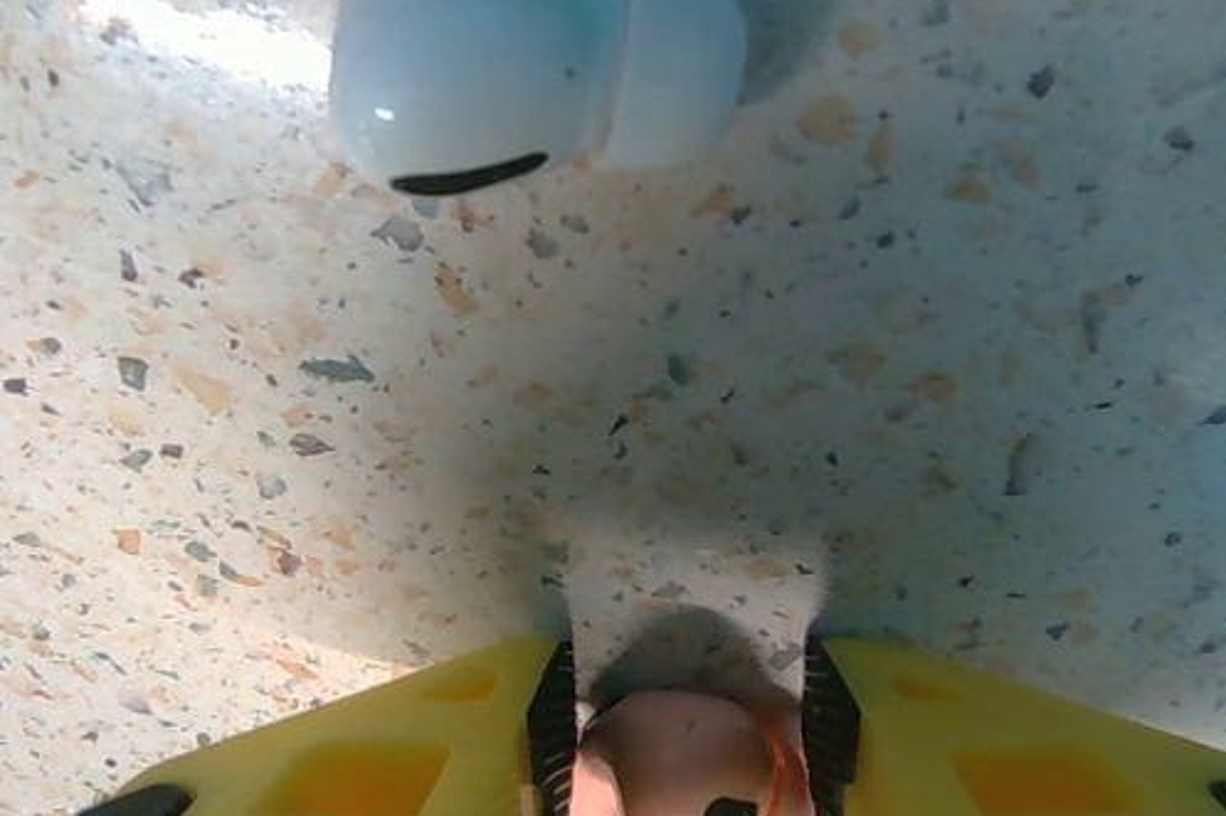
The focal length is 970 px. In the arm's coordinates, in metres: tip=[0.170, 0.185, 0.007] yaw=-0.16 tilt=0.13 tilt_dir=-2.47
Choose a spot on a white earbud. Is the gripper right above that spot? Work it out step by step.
White earbud: pixel (504, 48)
Going straight down, the gripper lands at: (688, 686)
Error right in the image ≈ -0.008 m
Error up in the image ≈ 0.066 m
Image right, in the arm's axes = (cos(yaw), sin(yaw)) = (cos(-0.16), sin(-0.16)) = (0.987, -0.159)
Image up, in the arm's axes = (-sin(yaw), cos(yaw)) = (0.159, 0.987)
Move = error right × image right + error up × image up = -0.008 × (0.987, -0.159) + 0.066 × (0.159, 0.987) = (0.003, 0.066) m
Target = tip + move = (0.170, 0.185) + (0.003, 0.066) = (0.173, 0.251) m
Distance to move = √(0.003² + 0.066²) = 0.066 m
Lined up (within 0.02 m)? 0.066 ≥ 0.02, so no
